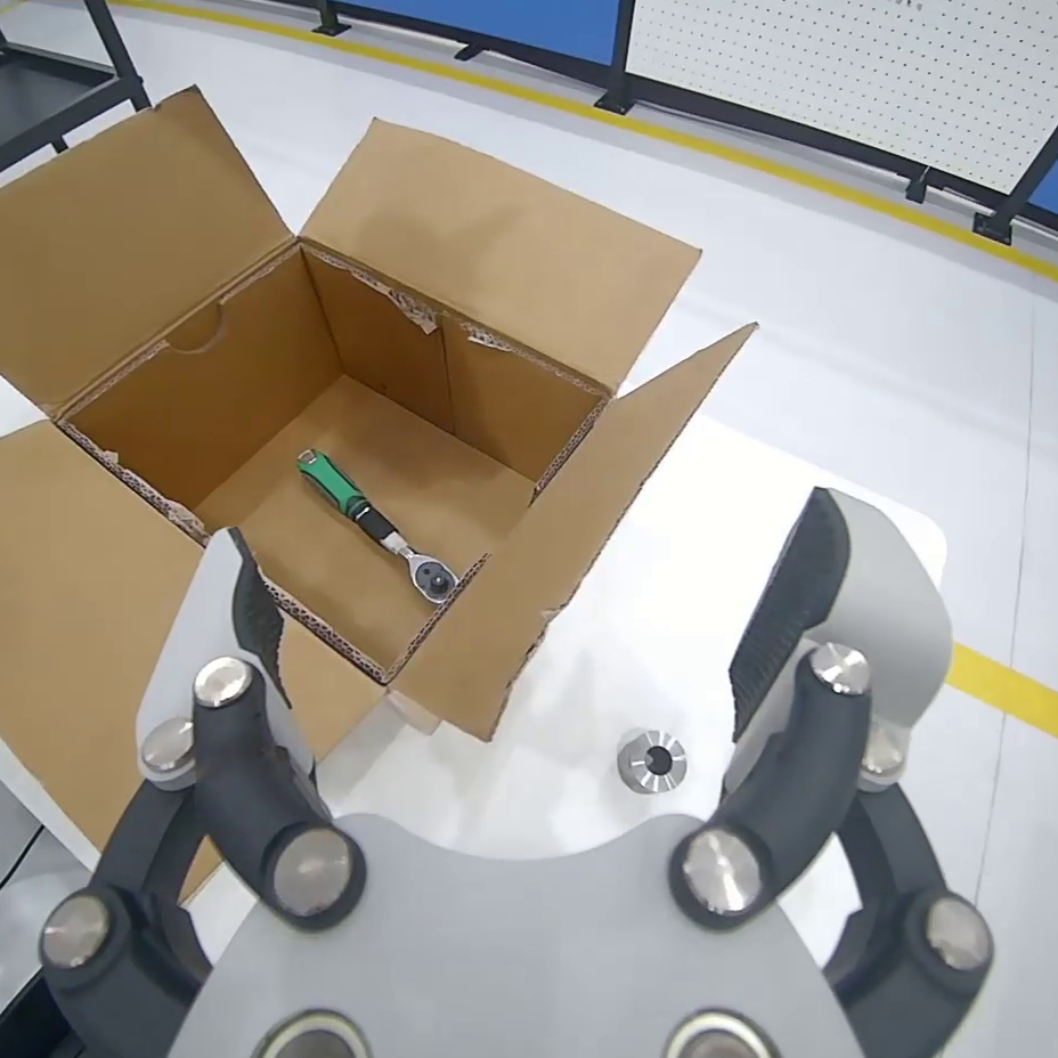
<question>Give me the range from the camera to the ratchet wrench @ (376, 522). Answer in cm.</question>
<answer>47.4 centimeters from the camera.</answer>
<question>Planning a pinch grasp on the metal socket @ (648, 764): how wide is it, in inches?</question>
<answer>My estimate is 2.0 inches.</answer>
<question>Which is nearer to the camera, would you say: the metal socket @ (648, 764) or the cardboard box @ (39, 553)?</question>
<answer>The cardboard box sits closer.</answer>
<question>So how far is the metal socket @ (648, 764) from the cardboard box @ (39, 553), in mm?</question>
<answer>Estimated: 404 millimeters.</answer>
